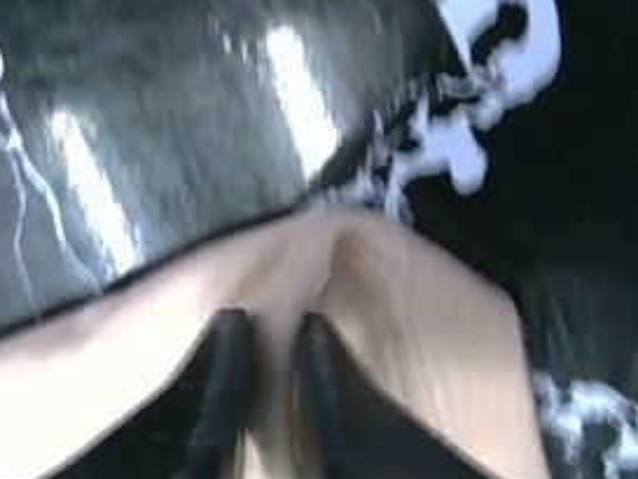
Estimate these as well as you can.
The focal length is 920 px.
> How much is the distance from point x=206, y=351 to point x=120, y=241? I need it in centimetres.
5.2 cm.
> How much is the distance from point x=522, y=80 to the tan cloth at x=438, y=321? I need it in centimetres.
4.2 cm.
> How much is the distance from point x=396, y=258 to point x=389, y=302? I need it in centimetres.
0.8 cm.
> How much is the distance from point x=279, y=89 to point x=267, y=433? I need it in centimetres.
5.7 cm.
> what is distance of the tan cloth at x=438, y=321 to the camera
I need it in centimetres.
15.0 cm.
